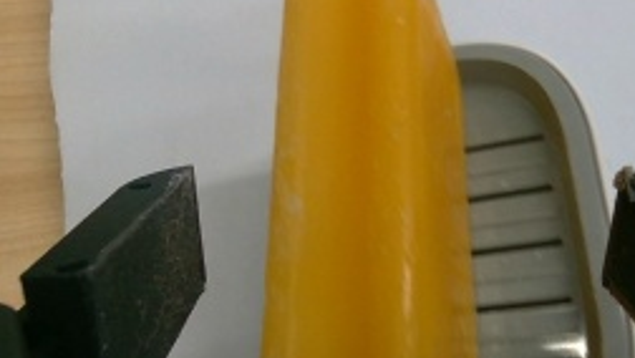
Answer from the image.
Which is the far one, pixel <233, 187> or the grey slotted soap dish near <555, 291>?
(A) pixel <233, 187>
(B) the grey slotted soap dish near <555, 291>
A
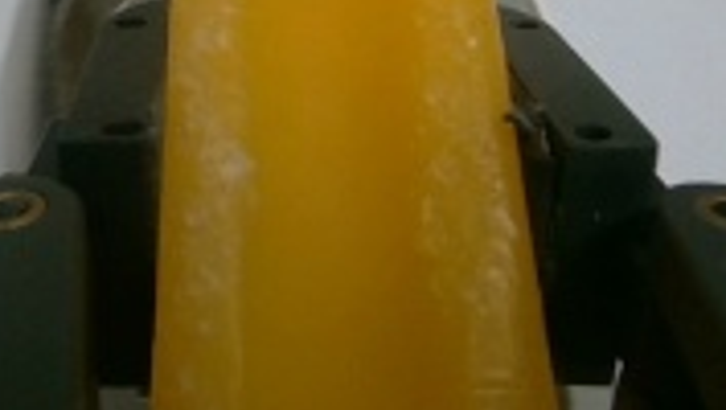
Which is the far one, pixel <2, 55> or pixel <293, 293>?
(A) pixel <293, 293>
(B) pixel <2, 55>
B
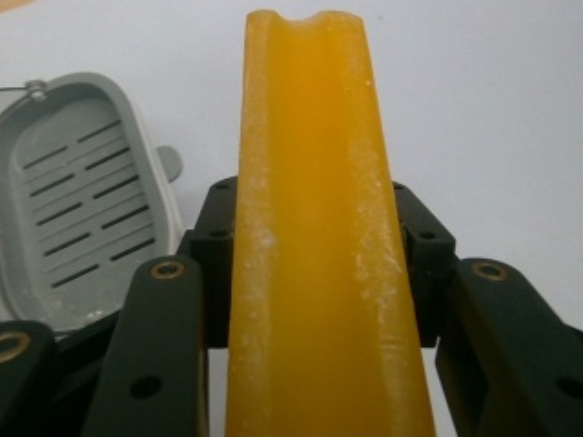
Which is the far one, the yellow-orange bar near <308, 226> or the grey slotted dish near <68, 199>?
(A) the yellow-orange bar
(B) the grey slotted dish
B
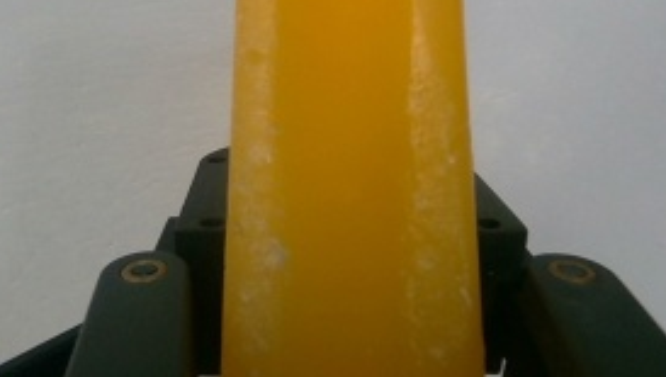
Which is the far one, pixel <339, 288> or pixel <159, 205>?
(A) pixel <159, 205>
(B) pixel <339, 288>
A
